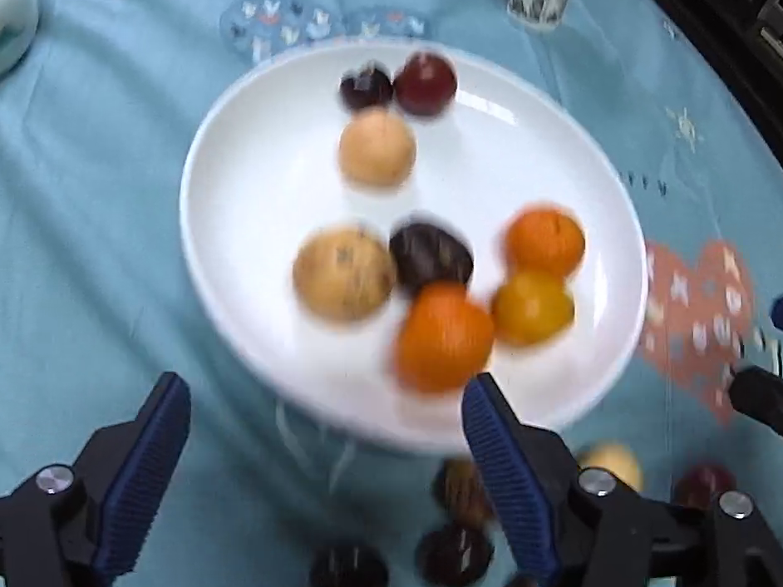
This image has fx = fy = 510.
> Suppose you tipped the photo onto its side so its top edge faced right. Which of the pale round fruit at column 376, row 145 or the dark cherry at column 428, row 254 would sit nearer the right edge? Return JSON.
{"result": "the pale round fruit"}
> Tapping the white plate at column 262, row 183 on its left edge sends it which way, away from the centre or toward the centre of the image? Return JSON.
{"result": "toward the centre"}
